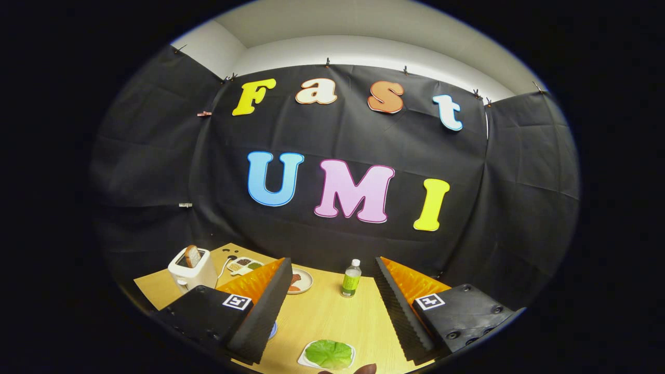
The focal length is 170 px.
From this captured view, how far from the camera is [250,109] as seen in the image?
0.820 m

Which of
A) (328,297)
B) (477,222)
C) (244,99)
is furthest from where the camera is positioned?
(244,99)

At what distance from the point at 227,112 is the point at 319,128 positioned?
0.695 meters

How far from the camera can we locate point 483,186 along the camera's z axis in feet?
2.305

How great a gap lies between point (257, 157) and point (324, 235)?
0.590 meters

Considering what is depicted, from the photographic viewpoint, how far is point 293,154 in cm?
80.3

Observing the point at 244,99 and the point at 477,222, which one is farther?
the point at 244,99

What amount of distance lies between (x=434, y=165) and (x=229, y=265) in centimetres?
113.9

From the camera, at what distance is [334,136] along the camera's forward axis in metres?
0.778

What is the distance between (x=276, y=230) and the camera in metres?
0.843

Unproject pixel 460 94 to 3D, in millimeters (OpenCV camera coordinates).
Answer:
(776, -718, 669)

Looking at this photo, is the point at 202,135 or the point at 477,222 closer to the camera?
the point at 477,222

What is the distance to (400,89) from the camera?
721 millimetres

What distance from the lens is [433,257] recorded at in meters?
0.771

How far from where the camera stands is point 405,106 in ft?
2.397

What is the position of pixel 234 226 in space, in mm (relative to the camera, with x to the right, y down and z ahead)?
(-628, 230, 887)

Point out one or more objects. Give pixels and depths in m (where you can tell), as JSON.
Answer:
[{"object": "plate", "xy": [303, 281], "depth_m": 0.646}, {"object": "toaster", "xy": [192, 270]}, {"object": "tray", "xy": [302, 358]}, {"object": "table", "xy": [322, 316], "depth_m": 0.436}, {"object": "bottle", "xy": [351, 279], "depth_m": 0.546}, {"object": "greens", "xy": [329, 354]}]

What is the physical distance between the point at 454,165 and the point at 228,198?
128.7 centimetres
